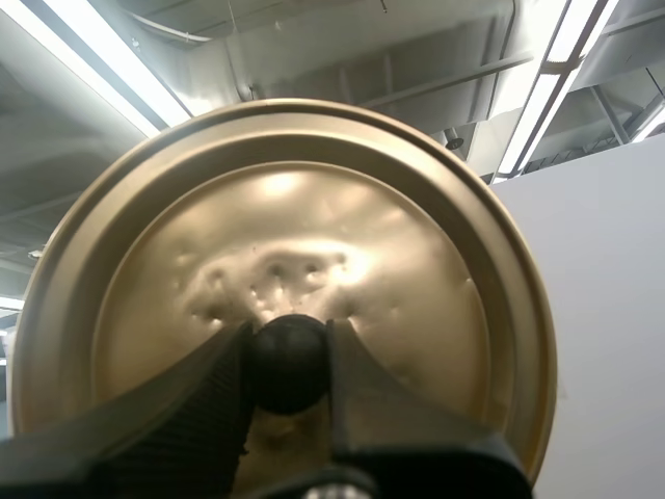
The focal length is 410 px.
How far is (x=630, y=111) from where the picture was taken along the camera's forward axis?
10.585 feet

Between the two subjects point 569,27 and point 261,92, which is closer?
point 569,27

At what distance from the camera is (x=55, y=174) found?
2100 millimetres

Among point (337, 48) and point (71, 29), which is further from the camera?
point (337, 48)

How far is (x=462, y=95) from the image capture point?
78.70 inches

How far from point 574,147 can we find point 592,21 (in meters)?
2.21

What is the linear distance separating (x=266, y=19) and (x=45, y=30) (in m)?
0.76

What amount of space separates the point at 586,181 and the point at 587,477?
28.0 cm

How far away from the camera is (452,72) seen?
1.85m

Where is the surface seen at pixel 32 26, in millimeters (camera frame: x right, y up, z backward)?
(-854, 617, -1116)

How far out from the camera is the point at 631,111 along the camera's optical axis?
3.23 m

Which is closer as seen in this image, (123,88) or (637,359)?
(637,359)

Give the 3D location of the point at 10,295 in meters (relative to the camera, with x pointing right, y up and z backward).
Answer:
(-2.743, -0.396, -3.335)

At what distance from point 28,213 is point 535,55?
2.88 metres

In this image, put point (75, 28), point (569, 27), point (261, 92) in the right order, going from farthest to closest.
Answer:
point (261, 92)
point (569, 27)
point (75, 28)

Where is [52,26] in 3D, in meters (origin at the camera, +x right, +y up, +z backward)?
(-0.801, 0.618, -1.116)

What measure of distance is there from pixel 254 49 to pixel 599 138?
119.50 inches

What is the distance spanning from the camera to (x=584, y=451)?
0.36 meters

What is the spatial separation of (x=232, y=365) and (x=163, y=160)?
0.259 ft

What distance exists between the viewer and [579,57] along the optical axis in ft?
5.39

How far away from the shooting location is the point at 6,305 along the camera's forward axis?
331.7 cm

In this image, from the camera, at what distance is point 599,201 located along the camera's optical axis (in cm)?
40.2

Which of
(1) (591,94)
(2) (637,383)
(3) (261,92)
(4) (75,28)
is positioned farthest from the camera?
(1) (591,94)
